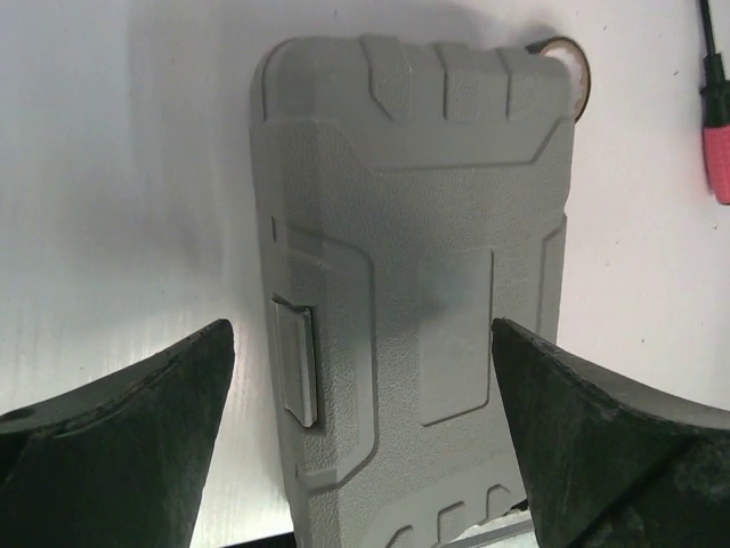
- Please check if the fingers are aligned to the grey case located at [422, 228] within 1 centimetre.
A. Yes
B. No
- B
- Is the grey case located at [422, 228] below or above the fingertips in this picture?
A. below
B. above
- B
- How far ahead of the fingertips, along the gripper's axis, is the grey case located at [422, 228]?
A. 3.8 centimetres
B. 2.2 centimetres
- B
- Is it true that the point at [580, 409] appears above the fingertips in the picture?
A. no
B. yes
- A
